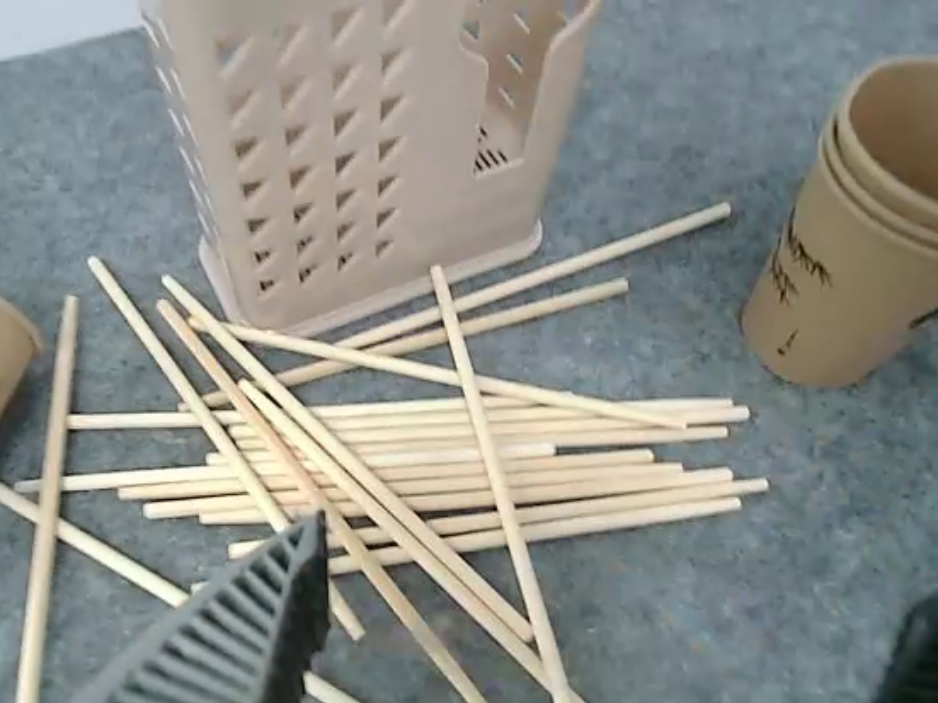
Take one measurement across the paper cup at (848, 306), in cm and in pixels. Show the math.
Real size: about 5.8 cm
Opposite edges: (778, 245), (899, 350)
Size in the image = sqrt((899 - 778)^2 + (350 - 245)^2) = 160 px
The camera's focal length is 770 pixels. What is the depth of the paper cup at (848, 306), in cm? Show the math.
Distance = focal length * real size / size in the image = 770 * 5.8 / 160 = 27.9 cm
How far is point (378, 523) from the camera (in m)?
0.26
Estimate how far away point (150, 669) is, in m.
0.09
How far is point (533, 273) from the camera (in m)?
0.33
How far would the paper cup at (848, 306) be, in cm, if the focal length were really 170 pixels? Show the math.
Distance = focal length * real size / size in the image = 170 * 5.8 / 160 = 6.2 cm
